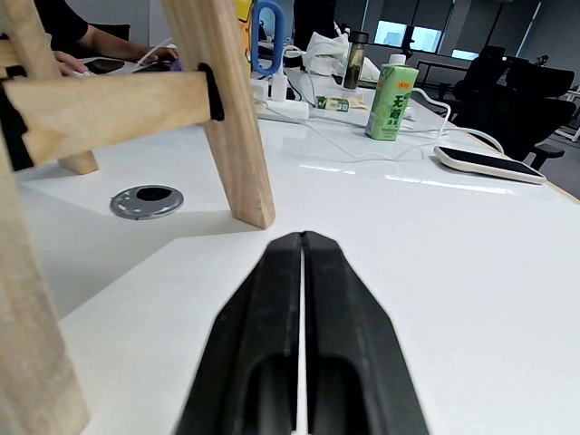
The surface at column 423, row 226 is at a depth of 11 inches.
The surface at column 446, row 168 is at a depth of 18 inches.
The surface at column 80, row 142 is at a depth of 4 inches.
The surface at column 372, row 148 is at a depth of 20 inches.
